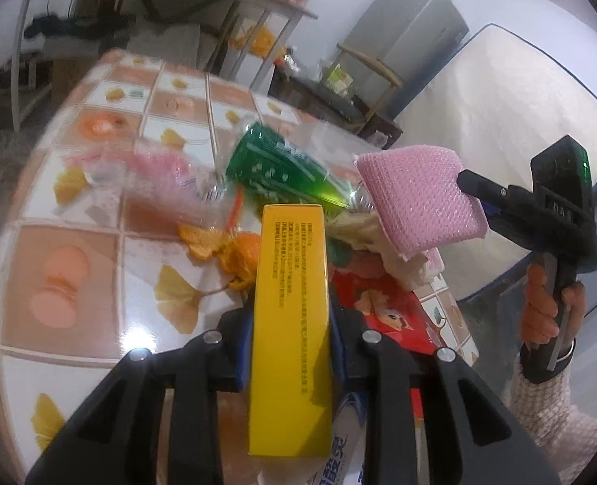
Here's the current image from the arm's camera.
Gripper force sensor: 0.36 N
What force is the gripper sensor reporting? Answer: 0.36 N
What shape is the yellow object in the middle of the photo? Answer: A long rectangular box
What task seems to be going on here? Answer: Hand-held grippers seem to be picking up items from a cluttered table.
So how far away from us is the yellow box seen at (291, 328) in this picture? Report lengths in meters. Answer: 0.093 metres
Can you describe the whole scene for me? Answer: A table with a tile-like pattern of leaves is cluttered with packets, a green container and other items. A gripper in front holds a yellow box, while a person at the right uses another gripper to hold a pink, soft-looking pad. A wooden chair and other furniture are in the background.
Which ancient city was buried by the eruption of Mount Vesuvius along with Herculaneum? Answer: Pompeii was buried by the eruption in AD 79.
